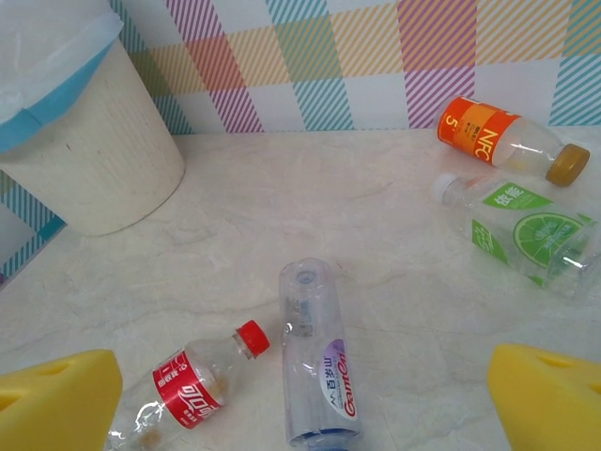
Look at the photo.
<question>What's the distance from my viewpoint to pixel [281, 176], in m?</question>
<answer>0.548 m.</answer>
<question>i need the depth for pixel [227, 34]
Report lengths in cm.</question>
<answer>56.0 cm.</answer>
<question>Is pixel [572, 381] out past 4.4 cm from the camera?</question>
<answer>Yes.</answer>
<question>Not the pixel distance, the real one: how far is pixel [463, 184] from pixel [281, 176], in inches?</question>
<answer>10.3 in.</answer>
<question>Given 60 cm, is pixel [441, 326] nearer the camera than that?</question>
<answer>Yes.</answer>
